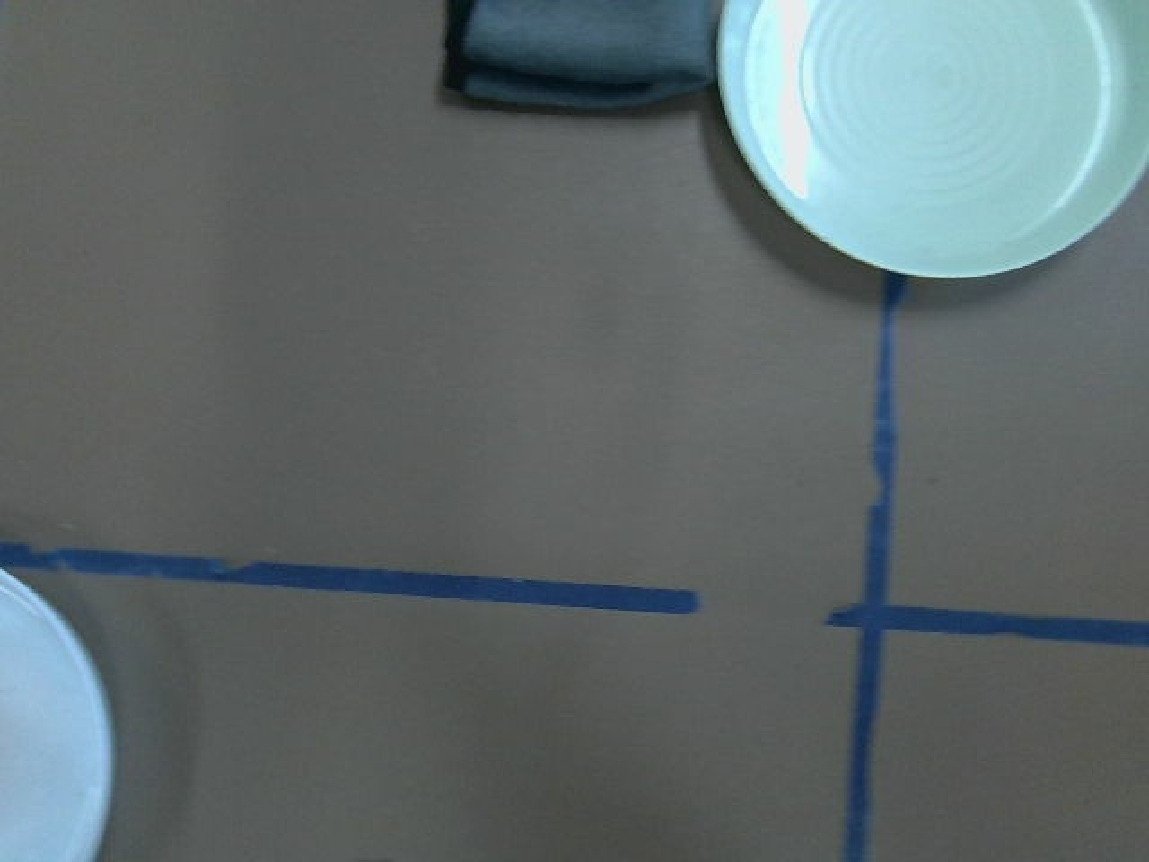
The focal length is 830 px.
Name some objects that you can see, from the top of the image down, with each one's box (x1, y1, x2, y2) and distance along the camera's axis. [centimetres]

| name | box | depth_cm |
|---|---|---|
| light green bowl | [718, 0, 1149, 277] | 35.4 |
| dark folded cloth | [445, 0, 715, 110] | 33.8 |
| white plate | [0, 569, 113, 862] | 33.3 |

